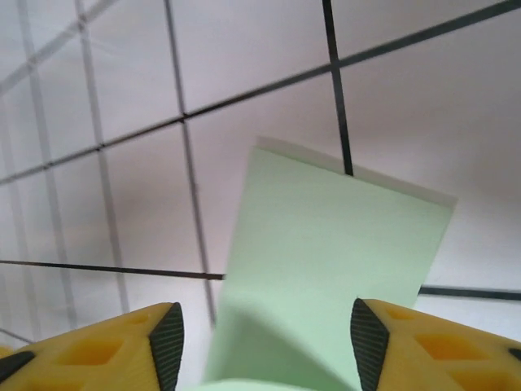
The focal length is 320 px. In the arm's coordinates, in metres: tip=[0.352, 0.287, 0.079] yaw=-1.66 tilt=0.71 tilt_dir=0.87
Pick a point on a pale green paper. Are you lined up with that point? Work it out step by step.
Pale green paper: pixel (324, 238)
Where the gripper would land if lowered straight down: (351, 262)
Error right in the image: about -0.013 m
Error up in the image: about 0.011 m
Image right, in the arm's axes = (cos(yaw), sin(yaw)) = (cos(-1.66), sin(-1.66)) = (-0.089, -0.996)
Image up, in the arm's axes = (-sin(yaw), cos(yaw)) = (0.996, -0.089)
Move = error right * image right + error up * image up = -0.013 * (-0.089, -0.996) + 0.011 * (0.996, -0.089) = (0.012, 0.012) m
Goal = tip + move = (0.352, 0.287) + (0.012, 0.012) = (0.364, 0.299) m
Distance to move = sqrt(0.012^2 + 0.012^2) = 0.017 m
Lined up (within 0.02 m)? 0.017 < 0.02, so yes
